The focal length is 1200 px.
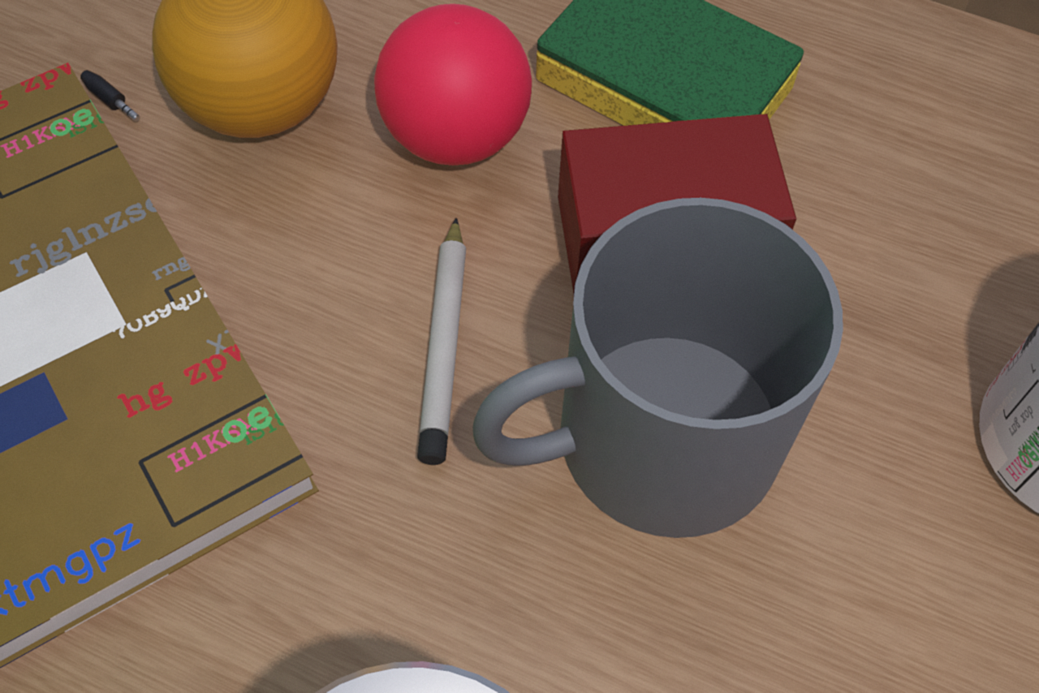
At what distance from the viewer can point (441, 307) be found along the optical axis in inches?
19.04

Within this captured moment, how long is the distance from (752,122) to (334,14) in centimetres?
21.4

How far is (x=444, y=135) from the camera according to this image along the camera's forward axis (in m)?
0.49

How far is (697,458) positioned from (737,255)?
0.08 m

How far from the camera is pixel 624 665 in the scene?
42.5 cm

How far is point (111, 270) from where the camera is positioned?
1.583 feet

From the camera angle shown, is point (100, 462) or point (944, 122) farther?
point (944, 122)

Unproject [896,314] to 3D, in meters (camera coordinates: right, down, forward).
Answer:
(0.156, -0.013, 0.498)

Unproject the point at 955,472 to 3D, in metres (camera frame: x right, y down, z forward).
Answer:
(0.168, 0.049, 0.464)

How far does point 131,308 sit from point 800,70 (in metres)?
0.32

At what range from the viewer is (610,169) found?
18.66 inches

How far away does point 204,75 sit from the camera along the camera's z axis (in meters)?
0.48

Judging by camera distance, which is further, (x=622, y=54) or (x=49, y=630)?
(x=622, y=54)

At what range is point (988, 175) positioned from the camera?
534 millimetres

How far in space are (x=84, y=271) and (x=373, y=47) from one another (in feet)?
0.57

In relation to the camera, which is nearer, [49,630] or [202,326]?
[49,630]

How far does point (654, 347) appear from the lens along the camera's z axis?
484mm
